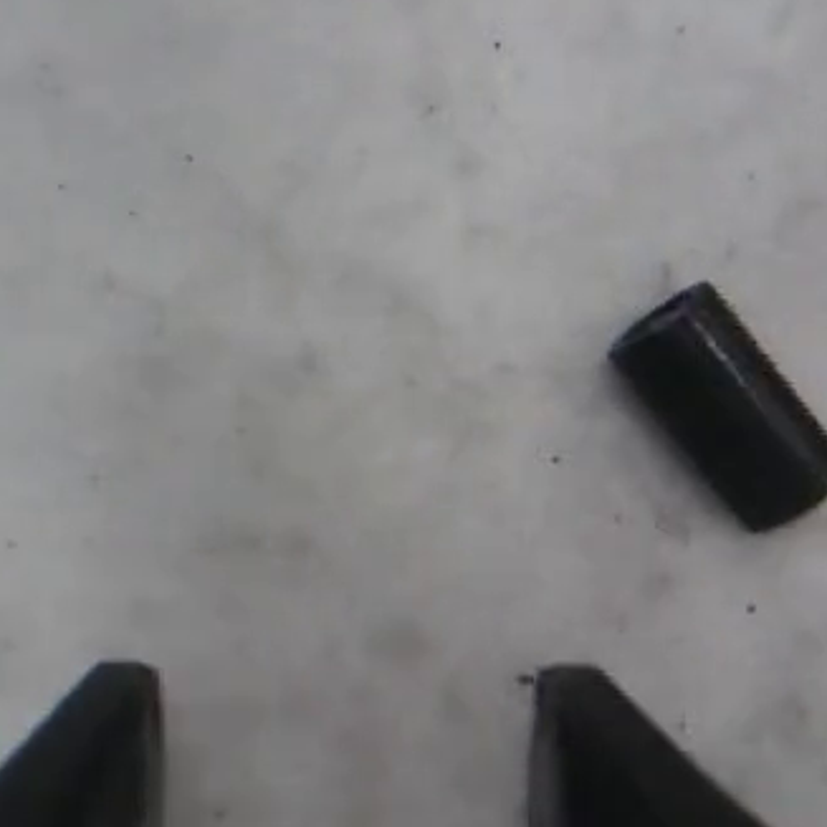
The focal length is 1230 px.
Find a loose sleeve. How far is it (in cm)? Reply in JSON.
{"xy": [727, 403], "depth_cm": 17.5}
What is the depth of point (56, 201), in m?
0.184
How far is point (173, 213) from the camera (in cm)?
18.5
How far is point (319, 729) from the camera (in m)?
0.187
